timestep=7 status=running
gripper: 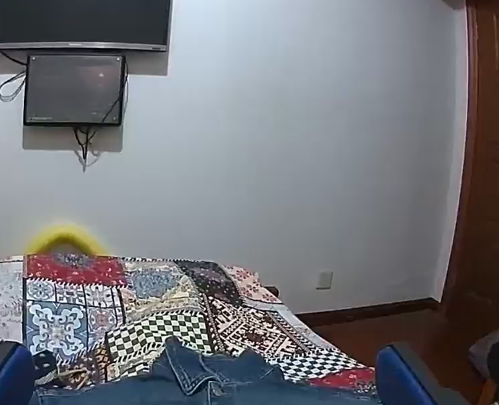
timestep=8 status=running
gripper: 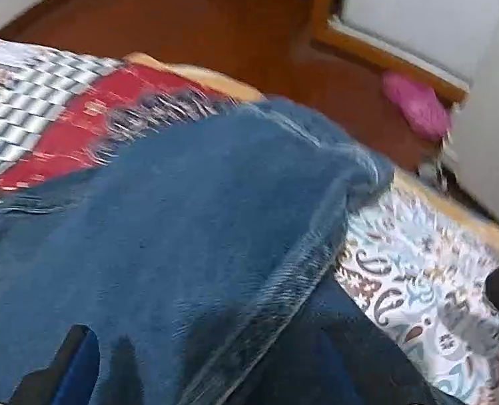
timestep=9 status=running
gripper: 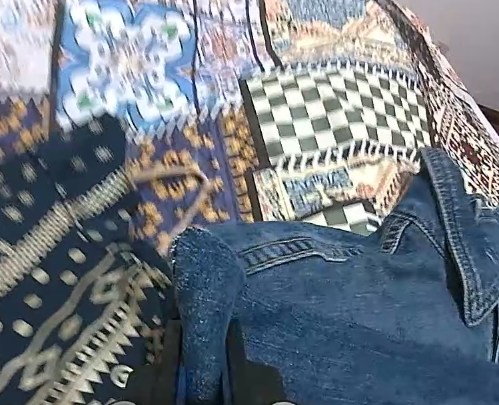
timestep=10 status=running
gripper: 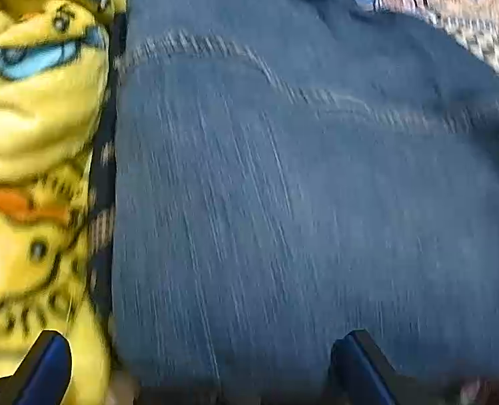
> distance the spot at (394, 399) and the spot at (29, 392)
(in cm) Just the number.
8
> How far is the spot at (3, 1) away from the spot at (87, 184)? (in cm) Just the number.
12
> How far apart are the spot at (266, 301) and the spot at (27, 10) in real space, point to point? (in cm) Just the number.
20
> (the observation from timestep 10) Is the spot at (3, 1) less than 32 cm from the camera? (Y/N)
Y
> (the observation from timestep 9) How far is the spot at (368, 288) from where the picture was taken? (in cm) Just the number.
18
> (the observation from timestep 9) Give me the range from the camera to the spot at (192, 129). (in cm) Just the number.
33
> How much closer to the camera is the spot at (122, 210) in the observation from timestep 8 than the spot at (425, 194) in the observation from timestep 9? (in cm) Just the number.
5
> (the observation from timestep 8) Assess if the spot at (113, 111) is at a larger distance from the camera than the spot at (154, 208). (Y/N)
Y
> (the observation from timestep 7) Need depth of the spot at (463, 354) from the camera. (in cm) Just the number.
180
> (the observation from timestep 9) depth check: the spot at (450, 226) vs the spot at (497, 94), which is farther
spot at (497, 94)
